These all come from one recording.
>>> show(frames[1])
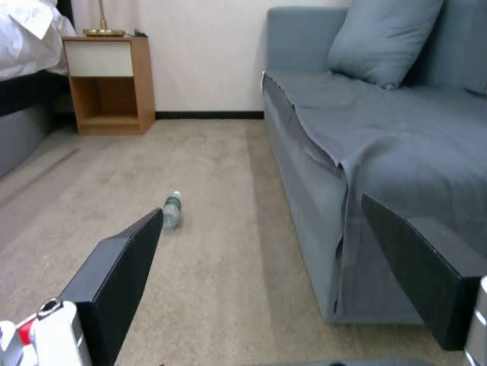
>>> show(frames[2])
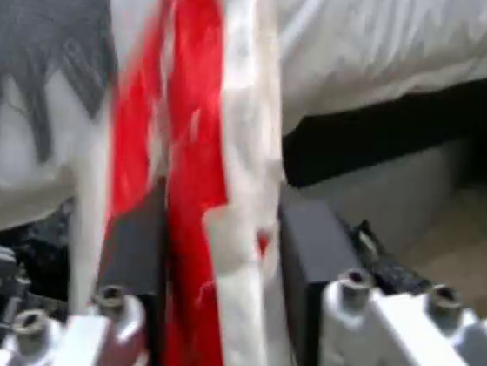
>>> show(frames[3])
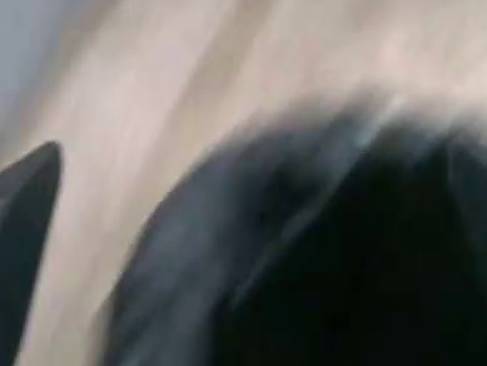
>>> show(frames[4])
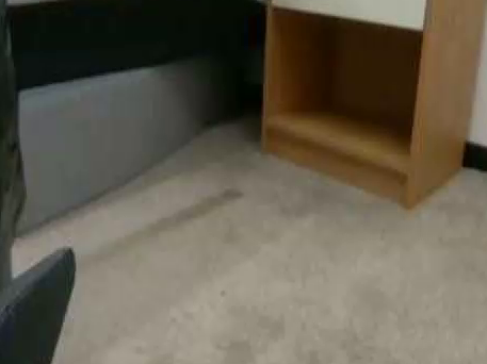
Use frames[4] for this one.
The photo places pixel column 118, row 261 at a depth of 0.86 meters.
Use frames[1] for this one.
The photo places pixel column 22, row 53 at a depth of 1.14 meters.
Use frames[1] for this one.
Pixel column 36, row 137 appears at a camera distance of 1.37 meters.
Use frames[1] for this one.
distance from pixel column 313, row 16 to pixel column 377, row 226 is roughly 1.68 meters
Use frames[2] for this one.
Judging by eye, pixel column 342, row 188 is 0.84 meters from the camera.
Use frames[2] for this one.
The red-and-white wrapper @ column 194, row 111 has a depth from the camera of 0.10 meters.
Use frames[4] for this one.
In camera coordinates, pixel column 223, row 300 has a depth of 0.78 meters.
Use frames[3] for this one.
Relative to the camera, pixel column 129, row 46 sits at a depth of 0.69 meters.
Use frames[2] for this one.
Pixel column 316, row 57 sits 0.64 meters from the camera.
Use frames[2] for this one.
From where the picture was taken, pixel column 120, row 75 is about 0.50 meters away.
